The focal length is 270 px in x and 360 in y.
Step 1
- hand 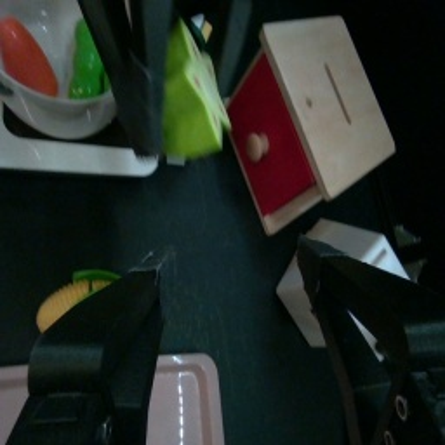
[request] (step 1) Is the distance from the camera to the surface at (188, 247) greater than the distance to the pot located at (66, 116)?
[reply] yes
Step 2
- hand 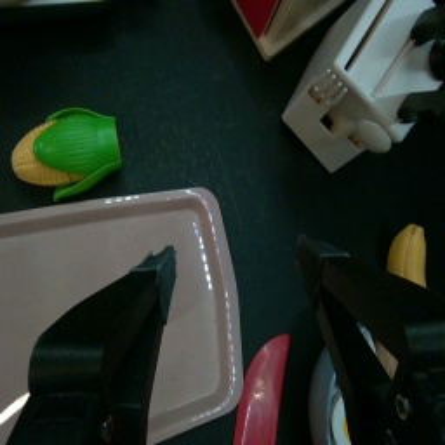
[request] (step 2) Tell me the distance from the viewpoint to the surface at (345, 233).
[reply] 0.314 meters
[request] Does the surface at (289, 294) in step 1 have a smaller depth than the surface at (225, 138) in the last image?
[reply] no
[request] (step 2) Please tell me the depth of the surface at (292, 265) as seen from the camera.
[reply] 0.287 meters
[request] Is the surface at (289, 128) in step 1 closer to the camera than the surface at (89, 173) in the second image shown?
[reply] no
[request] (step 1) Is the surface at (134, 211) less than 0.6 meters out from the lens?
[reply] yes
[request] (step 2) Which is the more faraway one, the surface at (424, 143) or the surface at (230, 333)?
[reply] the surface at (424, 143)
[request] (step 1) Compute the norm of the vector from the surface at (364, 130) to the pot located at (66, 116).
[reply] 0.321 meters
